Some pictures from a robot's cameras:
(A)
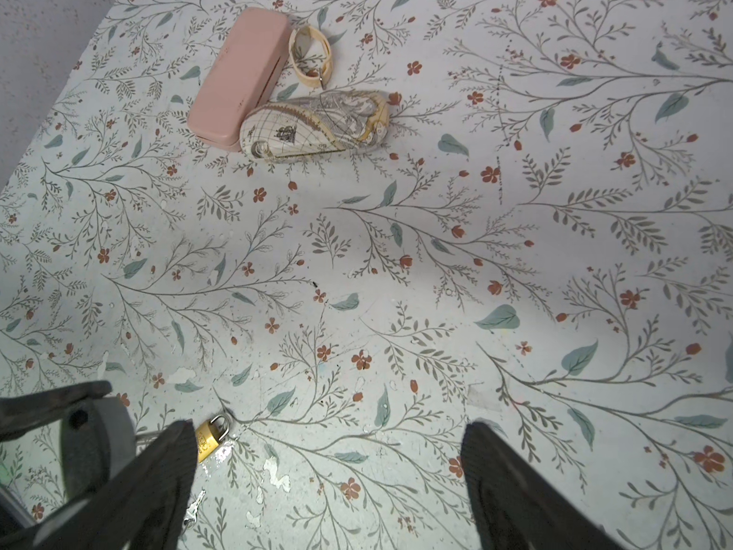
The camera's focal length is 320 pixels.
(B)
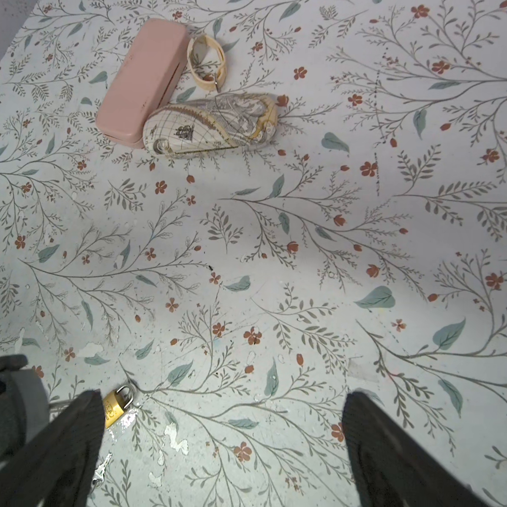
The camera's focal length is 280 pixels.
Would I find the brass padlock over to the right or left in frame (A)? Left.
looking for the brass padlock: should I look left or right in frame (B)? Left.
